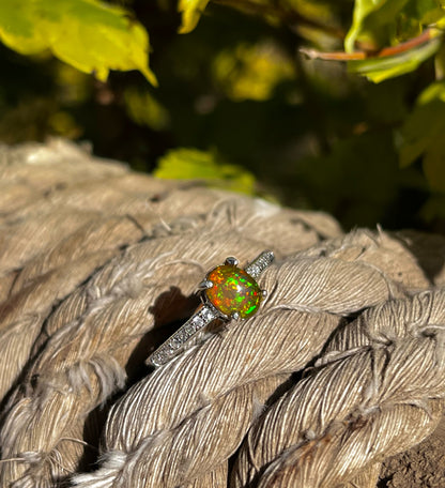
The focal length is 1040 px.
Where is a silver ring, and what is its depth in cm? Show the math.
Location: (219, 302)
Opposite edges: (149, 363), (273, 253)
Size in pixels = sqrt((273 - 149)^2 + (363 - 253)^2) = 166 px
Physical size: about 2.0 cm
Depth = focal length * physical size / size in pixels = 1040 * 2.0 / 166 = 12.5 cm
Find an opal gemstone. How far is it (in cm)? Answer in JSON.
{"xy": [233, 291], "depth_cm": 12.3}
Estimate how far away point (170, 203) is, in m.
0.160
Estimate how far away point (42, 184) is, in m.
0.173
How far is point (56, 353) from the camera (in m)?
0.129
